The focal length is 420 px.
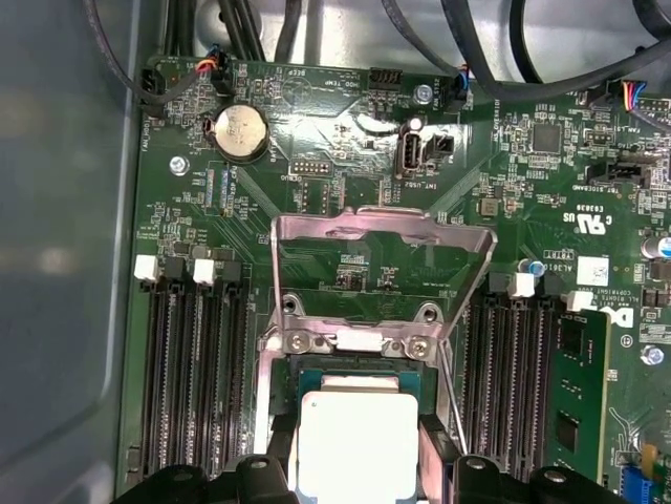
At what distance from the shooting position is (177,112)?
0.163 m

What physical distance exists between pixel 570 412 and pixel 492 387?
0.028 m

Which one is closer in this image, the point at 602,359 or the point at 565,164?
the point at 602,359

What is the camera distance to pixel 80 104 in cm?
12.7

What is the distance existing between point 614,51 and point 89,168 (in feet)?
0.720

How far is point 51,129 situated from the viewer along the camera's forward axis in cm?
11.5

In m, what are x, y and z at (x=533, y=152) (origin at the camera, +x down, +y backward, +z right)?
(-0.042, -0.168, 0.081)

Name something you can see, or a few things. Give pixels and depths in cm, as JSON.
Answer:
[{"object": "cpu", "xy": [356, 431], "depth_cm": 14.8}]

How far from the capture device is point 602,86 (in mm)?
161

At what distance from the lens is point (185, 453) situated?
0.523 feet

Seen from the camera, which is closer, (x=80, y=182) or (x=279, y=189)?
(x=80, y=182)

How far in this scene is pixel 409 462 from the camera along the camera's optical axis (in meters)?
0.148

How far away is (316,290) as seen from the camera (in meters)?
0.164

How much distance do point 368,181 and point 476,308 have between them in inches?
2.59

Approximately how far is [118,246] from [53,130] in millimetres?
51

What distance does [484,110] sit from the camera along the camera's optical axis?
0.549 ft

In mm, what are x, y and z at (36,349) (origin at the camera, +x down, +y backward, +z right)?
(26, -114, -83)
